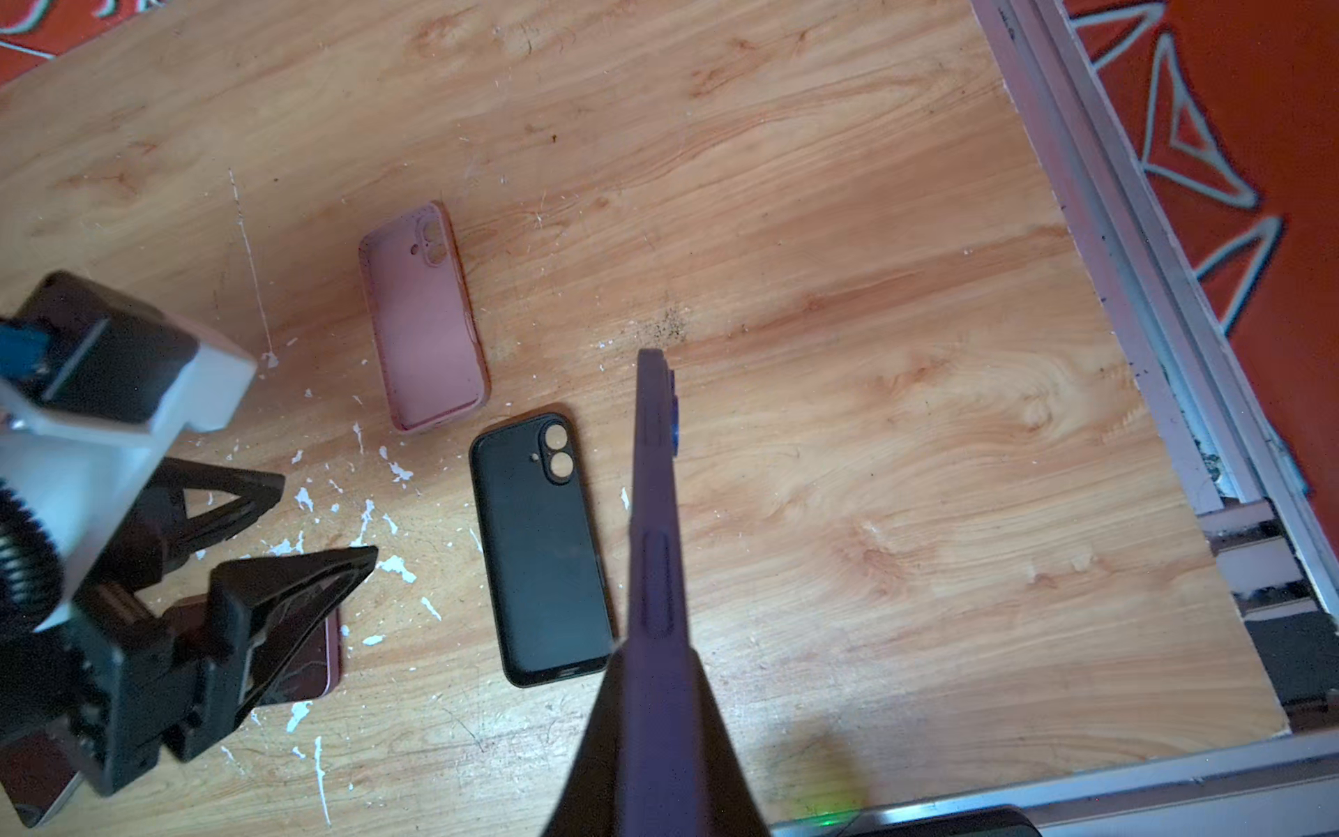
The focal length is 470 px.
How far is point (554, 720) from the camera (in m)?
0.287
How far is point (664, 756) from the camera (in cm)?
5.7
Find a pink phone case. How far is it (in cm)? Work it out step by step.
Location: (434, 373)
Endpoints: (401, 217), (444, 421)
Size in pixels = sqrt((444 - 401)^2 + (421 - 217)^2) = 208 px
True size: about 15.4 cm
Depth = focal length * true size / size in pixels = 470 * 15.4 / 208 = 34.8 cm
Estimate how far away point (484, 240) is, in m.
0.342
